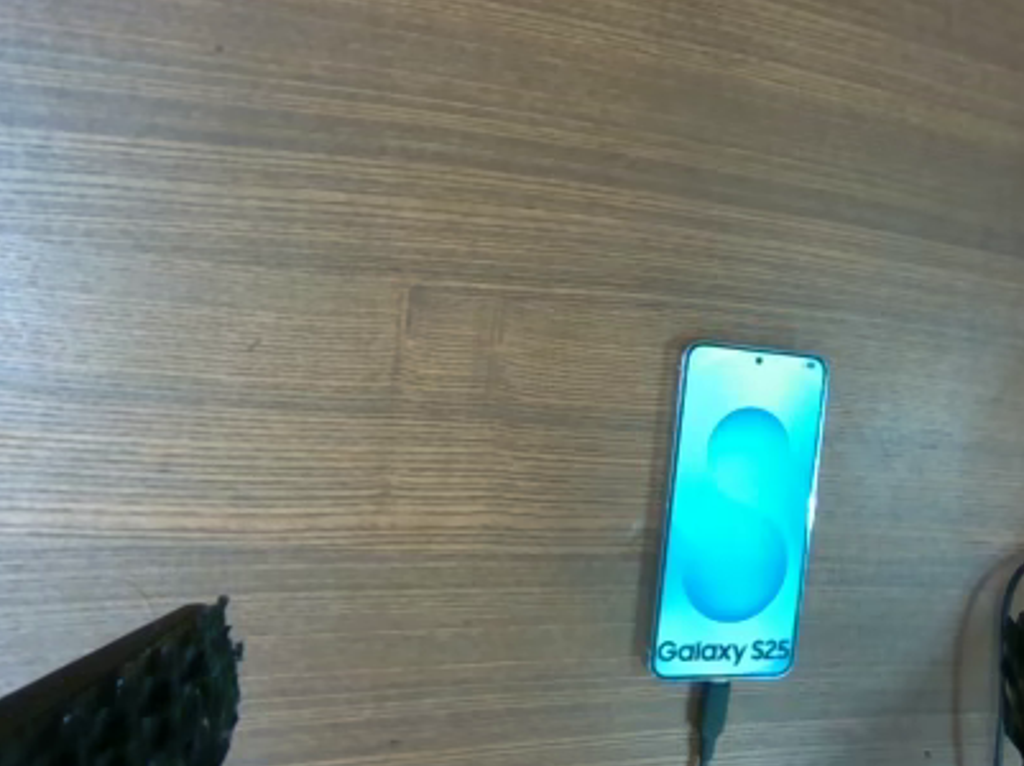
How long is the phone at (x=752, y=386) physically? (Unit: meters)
0.145 m
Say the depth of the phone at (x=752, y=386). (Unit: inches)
14.3 in
